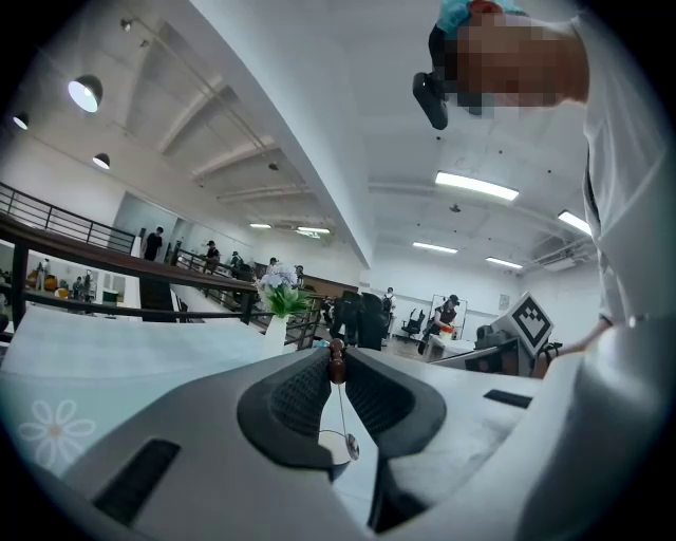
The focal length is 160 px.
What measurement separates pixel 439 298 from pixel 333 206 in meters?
4.834

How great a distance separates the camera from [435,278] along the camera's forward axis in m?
5.002

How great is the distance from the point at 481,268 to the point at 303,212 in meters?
6.546

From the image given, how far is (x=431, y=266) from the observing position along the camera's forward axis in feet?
16.724

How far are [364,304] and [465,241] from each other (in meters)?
4.772

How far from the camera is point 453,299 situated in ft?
7.821

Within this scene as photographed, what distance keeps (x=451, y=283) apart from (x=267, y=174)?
6.564 metres

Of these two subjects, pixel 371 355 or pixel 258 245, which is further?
pixel 258 245

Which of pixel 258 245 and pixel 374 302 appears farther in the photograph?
pixel 258 245

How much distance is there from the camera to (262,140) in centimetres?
238.1

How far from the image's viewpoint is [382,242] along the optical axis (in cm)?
565.5

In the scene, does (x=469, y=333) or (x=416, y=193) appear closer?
(x=416, y=193)

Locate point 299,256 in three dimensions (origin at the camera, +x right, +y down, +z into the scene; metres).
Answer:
(-1.428, -0.516, 5.836)

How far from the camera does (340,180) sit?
201.7cm

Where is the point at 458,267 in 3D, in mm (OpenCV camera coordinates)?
(4267, -77, 4845)

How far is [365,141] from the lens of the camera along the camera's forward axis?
7.505 ft

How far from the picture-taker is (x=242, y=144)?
8.739ft

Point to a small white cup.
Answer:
(337, 445)
